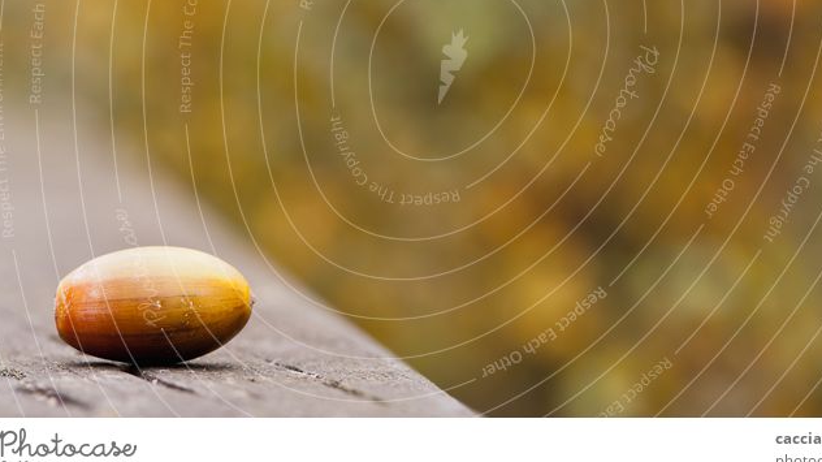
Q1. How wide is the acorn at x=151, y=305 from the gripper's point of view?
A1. I'd say 0.6 in.

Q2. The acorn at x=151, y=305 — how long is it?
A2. 1.1 in or so.

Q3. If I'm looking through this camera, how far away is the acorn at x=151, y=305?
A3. Somewhere near 9.4 in.

